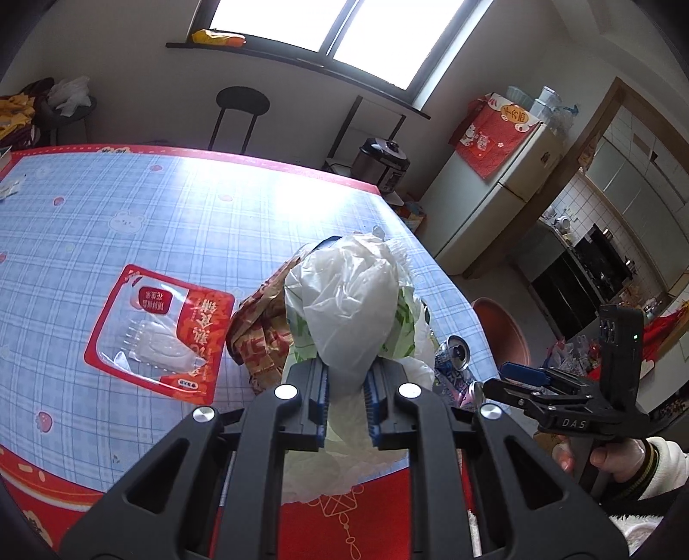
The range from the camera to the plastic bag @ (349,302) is 0.094 metres.
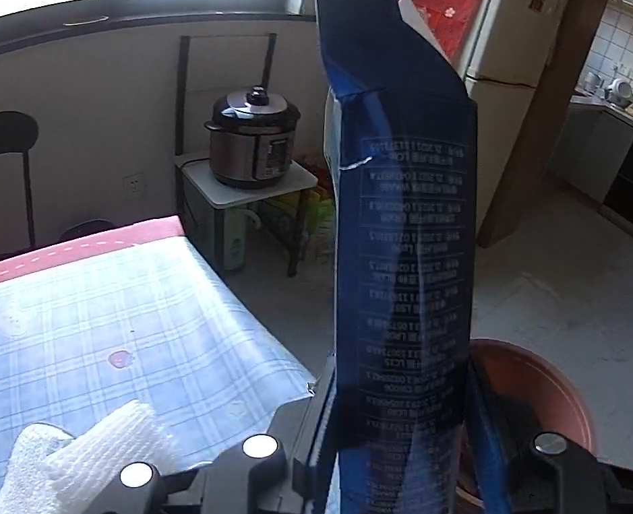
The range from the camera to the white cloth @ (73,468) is 0.236 metres.
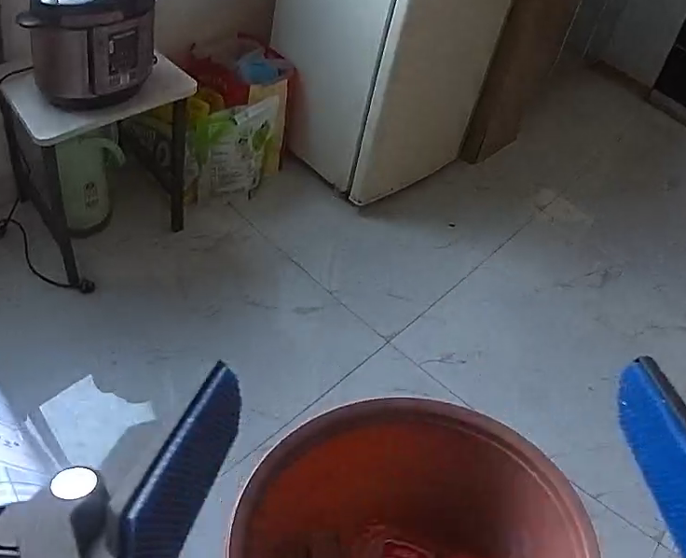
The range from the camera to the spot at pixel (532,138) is 2.078 metres.
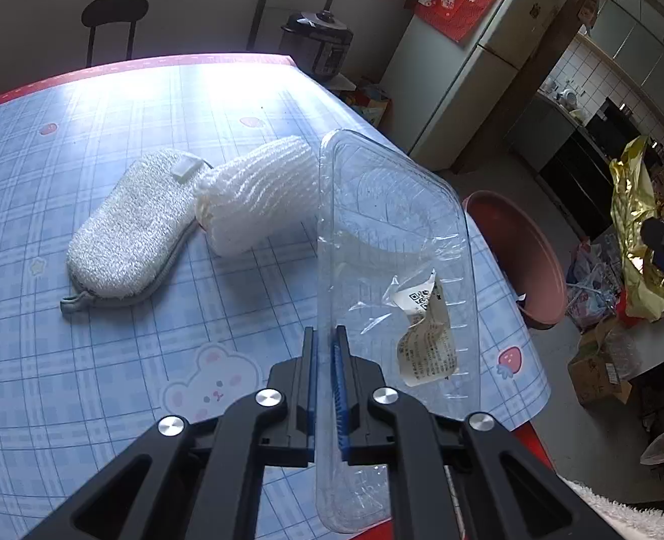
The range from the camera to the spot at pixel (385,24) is 1.290 metres.
